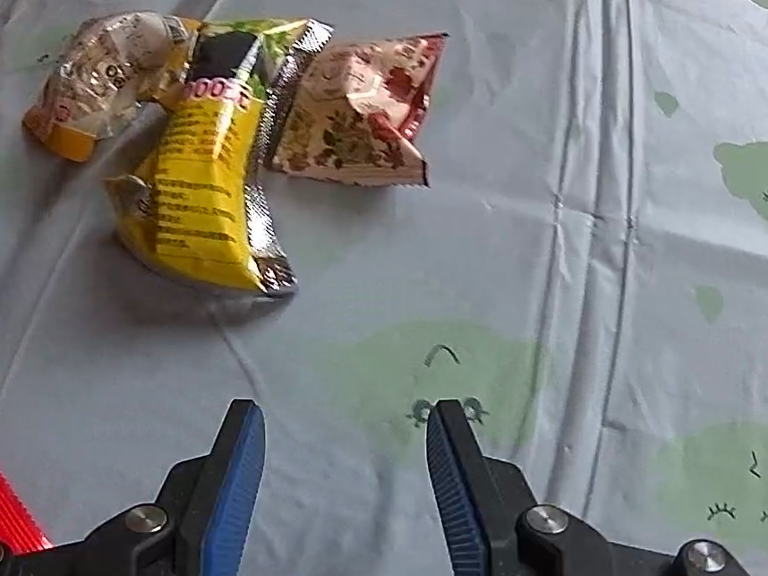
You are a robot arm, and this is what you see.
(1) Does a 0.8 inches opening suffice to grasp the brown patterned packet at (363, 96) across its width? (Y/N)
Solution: N
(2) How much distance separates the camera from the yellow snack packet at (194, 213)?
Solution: 6.3 inches
